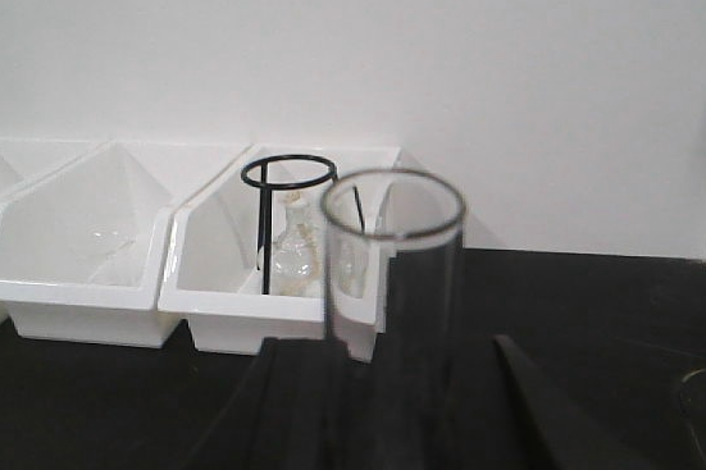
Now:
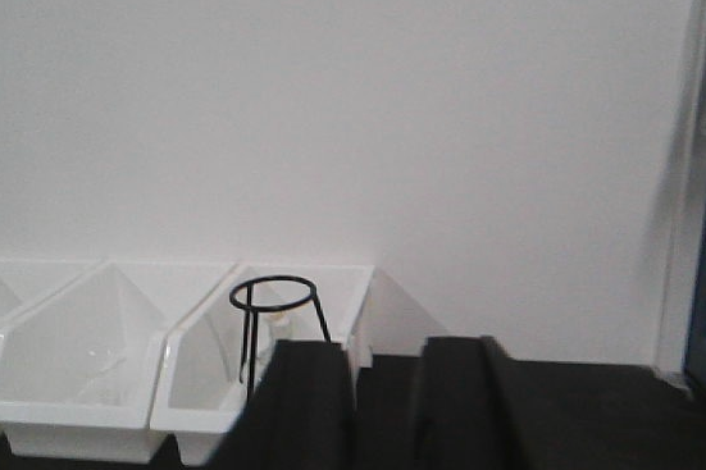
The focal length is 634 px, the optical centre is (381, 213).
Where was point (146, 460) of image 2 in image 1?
[158, 344]
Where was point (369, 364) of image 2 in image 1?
[397, 252]
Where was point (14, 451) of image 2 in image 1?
[21, 333]
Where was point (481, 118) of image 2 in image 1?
out of view
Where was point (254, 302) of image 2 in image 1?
[268, 180]
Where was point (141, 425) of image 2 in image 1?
[149, 307]
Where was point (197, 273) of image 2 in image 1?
[209, 154]
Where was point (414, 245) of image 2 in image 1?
[445, 124]
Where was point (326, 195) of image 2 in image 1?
[347, 67]
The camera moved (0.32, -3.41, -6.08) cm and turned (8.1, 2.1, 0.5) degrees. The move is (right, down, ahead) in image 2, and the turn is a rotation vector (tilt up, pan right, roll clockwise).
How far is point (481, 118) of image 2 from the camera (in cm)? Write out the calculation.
In image 1: out of view, so can't triangulate
Depth ≈ 65.6 cm
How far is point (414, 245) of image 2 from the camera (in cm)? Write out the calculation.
In image 1: (445, 124)
Lens distortion: small
Without the rotation = (445, 124) rotated by (-8.1, -2.1, -0.5) degrees = (421, 214)
Disparity in y = 214 − 245 = -31 px
Pixels from centre = 214 − 213 = 1 px
Depth = (focal length × move down − pixels from centre × move ahead) ÷ disparity = (634 × (-3.41) − 1 × (-6.08)) ÷ (-31) = (-2161.94 − (-6.08)) ÷ (-31) = -2155.86 ÷ (-31) = 69.5 cm
